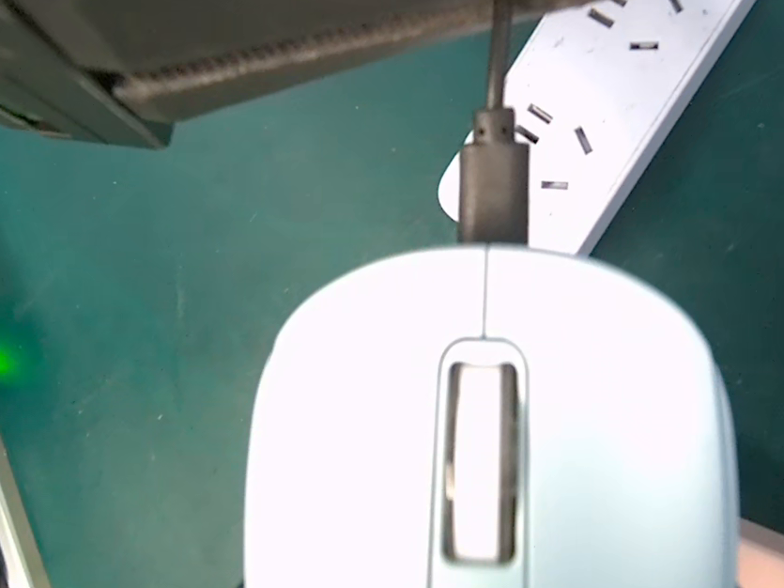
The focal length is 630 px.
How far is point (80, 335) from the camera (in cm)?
25.3
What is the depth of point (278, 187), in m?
0.233
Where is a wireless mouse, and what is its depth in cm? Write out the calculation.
Pixel: (493, 540)
Edges: (244, 541), (737, 541)
Size in the image = 737 - 244 = 493 px
Physical size ≈ 5.7 cm
Distance from the camera = focal length × physical size / size in the image = 630 × 5.7 / 493 = 7.3 cm
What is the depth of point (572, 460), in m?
0.069
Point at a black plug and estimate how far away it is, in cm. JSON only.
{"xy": [493, 181], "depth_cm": 9.0}
